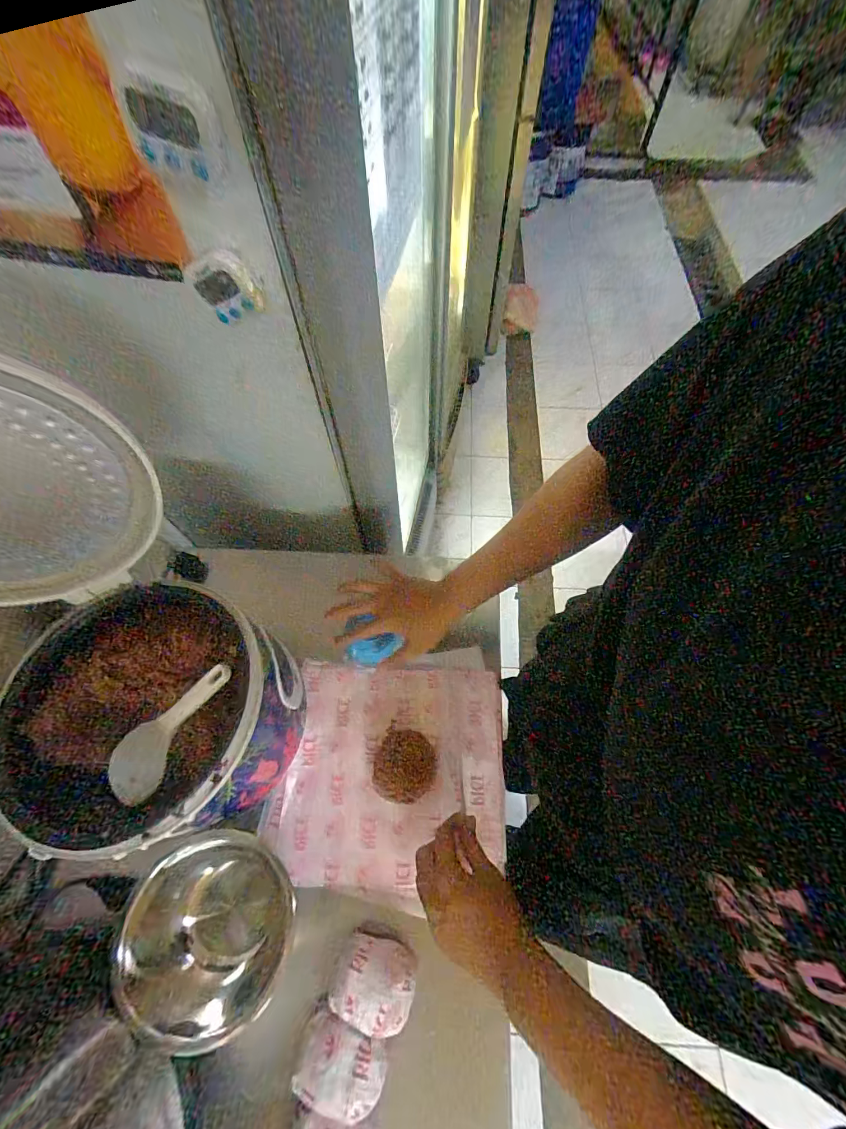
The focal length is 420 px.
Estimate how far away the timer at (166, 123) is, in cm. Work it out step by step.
Endpoints: (127, 62), (217, 183)
True size ≈ 10.3 cm
Apparent size = √((217 - 127)² + (183 - 62)²) = 151 px
Distance = focal length × true size / apparent size = 420 × 10.3 / 151 = 28.6 cm
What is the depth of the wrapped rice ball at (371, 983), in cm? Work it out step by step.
Endpoints: (392, 933), (360, 1033)
True size ≈ 10.8 cm
Apparent size = √((392 - 360)² + (1033 - 933)²) = 105 px
Distance = focal length × true size / apparent size = 420 × 10.8 / 105 = 43.2 cm
